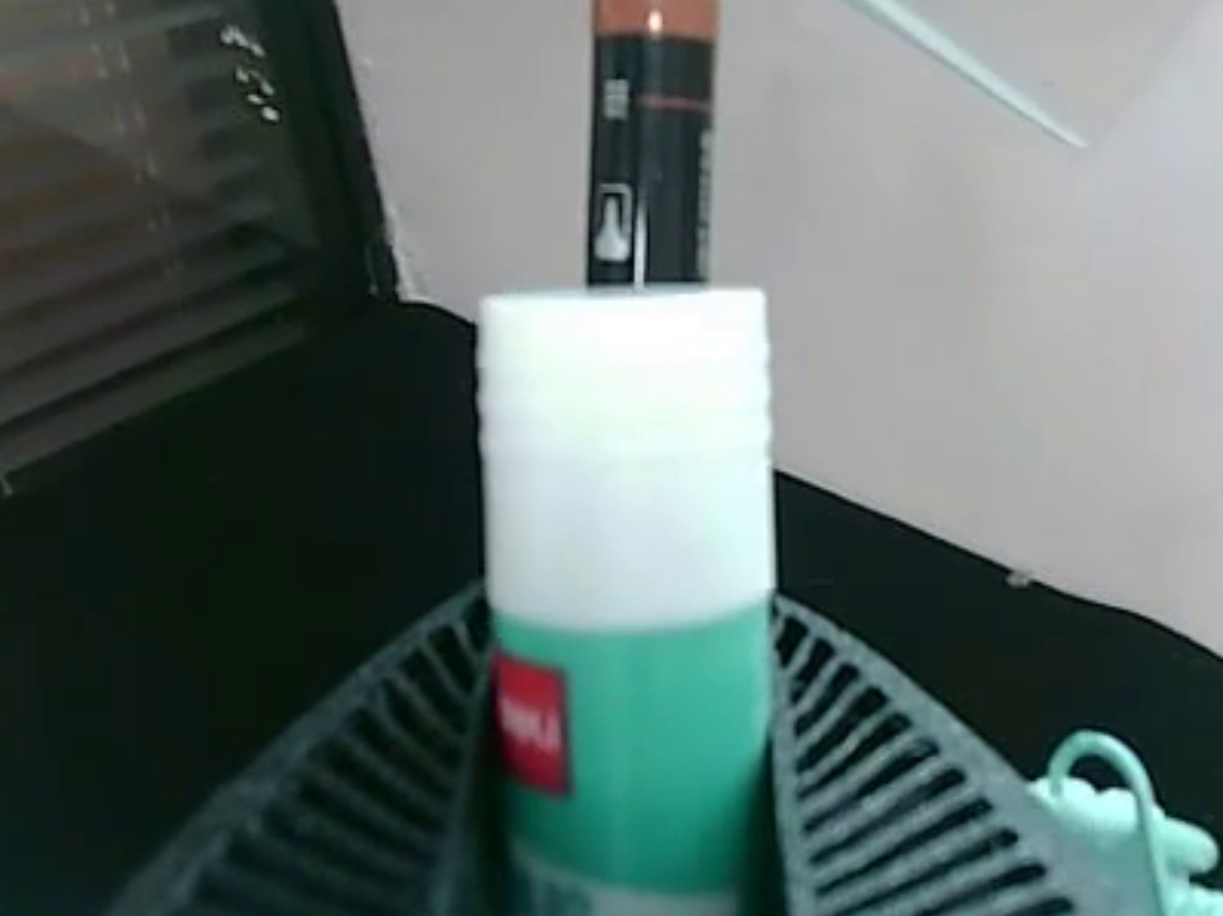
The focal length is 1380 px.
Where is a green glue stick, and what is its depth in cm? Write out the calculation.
Location: (626, 467)
Edges: (499, 713), (768, 705)
Size in pixels = √((768 - 499)² + (713 - 705)²) = 269 px
True size ≈ 2.0 cm
Depth = focal length · true size / size in pixels = 1380 · 2.0 / 269 = 10.3 cm
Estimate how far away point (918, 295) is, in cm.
60.4
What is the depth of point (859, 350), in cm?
64.5
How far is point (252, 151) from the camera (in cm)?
77.7
